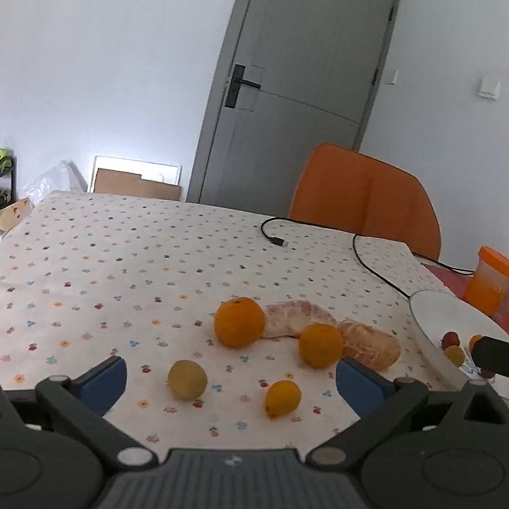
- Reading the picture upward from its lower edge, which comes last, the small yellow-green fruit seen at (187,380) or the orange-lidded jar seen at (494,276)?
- The orange-lidded jar
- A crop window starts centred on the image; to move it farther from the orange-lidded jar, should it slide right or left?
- Left
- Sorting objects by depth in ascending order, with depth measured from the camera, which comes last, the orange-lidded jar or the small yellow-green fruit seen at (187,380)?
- The orange-lidded jar
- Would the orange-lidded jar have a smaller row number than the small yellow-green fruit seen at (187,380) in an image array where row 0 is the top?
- Yes
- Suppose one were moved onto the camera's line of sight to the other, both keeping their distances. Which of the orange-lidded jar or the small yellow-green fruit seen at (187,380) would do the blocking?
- The small yellow-green fruit
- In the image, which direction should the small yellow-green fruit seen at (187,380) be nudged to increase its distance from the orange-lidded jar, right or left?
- Left
